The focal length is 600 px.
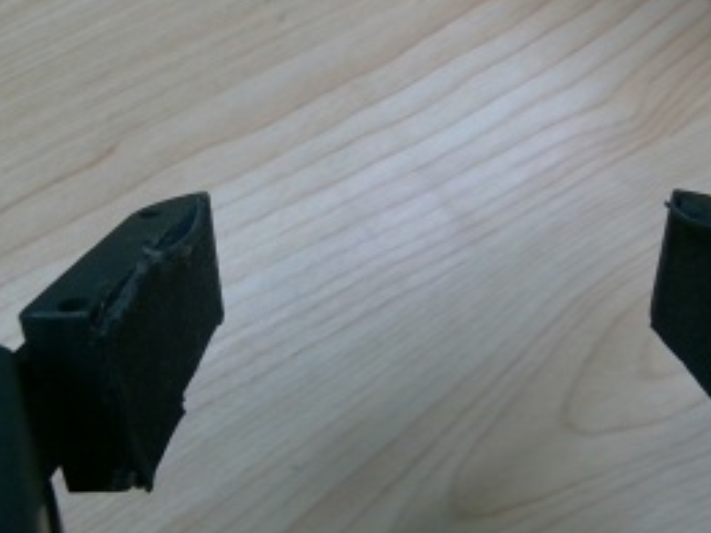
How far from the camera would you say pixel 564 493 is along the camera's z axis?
0.119 metres

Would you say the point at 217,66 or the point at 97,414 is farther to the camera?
the point at 217,66

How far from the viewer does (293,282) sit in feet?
0.482

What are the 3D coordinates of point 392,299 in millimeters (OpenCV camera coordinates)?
(9, 8, 142)

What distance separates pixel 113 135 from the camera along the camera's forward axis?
17.5 cm

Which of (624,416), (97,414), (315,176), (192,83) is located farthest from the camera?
(192,83)

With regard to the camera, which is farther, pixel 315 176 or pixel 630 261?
pixel 315 176

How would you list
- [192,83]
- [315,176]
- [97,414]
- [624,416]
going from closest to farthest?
[97,414]
[624,416]
[315,176]
[192,83]

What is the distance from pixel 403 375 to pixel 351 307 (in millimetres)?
21

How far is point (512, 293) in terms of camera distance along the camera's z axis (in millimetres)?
139

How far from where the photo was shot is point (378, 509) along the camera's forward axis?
122mm

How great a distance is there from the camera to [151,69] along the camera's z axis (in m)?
0.185

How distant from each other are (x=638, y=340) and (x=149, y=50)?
0.165 m

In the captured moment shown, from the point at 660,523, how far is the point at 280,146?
0.420 feet

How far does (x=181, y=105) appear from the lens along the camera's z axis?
0.581ft

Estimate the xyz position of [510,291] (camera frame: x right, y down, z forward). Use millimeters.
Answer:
(37, 6, 139)

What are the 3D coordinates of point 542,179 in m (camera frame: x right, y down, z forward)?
(0.049, -0.023, 0.152)

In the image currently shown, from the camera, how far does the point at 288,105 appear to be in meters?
0.173

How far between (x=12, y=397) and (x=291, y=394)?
75 mm

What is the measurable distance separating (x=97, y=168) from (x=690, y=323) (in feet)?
0.500

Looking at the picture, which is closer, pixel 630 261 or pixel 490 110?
pixel 630 261

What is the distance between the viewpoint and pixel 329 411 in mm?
132
